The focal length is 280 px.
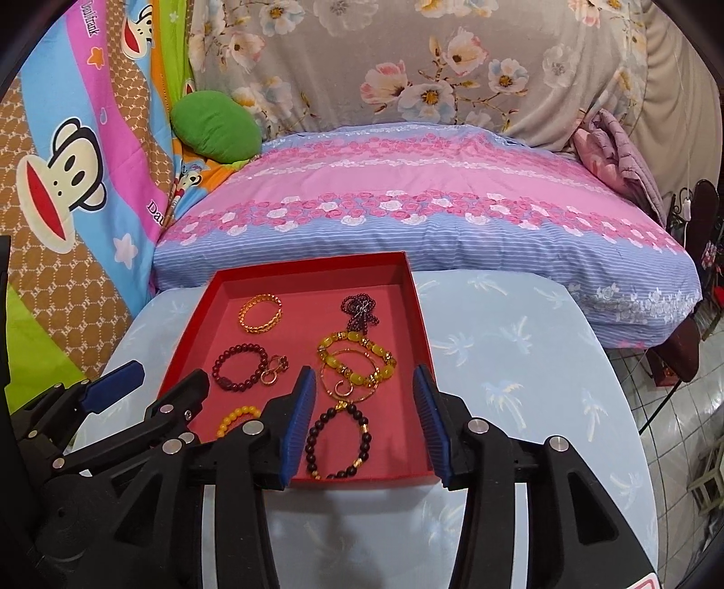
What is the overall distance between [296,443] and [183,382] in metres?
0.08

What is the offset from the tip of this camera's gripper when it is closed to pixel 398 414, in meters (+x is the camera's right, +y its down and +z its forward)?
(0.029, 0.056, 0.096)

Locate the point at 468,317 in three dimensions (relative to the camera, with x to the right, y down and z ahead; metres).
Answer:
(0.116, 0.014, 0.296)

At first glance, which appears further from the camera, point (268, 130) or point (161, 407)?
point (268, 130)

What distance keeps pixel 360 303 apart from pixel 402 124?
2.959 feet

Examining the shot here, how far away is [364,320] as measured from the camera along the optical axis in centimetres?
29.6

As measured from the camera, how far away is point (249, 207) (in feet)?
1.58

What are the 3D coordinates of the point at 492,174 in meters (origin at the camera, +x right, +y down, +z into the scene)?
(0.306, -0.311, 0.566)

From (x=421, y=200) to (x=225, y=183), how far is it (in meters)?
0.52

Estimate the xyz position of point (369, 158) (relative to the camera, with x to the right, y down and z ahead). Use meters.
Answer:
(0.017, -0.381, 0.662)

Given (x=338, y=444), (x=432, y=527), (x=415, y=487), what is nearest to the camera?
(x=432, y=527)

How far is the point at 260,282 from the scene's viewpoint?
1.101 feet

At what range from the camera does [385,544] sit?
0.15 m

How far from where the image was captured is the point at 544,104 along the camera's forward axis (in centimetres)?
68.1

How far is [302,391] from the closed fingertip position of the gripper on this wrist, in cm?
3.7

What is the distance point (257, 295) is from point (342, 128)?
0.88 metres

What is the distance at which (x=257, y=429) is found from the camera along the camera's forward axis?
0.242 feet

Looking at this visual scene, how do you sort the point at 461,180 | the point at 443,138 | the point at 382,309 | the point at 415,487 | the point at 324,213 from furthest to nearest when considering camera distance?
the point at 443,138, the point at 461,180, the point at 324,213, the point at 382,309, the point at 415,487

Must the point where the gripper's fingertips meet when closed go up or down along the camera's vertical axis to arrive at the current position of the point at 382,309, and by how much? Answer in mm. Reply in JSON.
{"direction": "up", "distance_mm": 32}

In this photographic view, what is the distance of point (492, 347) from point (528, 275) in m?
0.15

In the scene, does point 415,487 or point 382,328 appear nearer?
point 415,487

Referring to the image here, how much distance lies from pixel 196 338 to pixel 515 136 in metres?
1.20

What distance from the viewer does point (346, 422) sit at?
0.22 metres

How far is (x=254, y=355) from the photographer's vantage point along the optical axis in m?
0.28

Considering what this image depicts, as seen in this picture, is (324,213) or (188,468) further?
(324,213)

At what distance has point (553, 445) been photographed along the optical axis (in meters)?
0.06

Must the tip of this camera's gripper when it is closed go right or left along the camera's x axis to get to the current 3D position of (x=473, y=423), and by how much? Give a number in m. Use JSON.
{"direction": "right", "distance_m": 0.032}
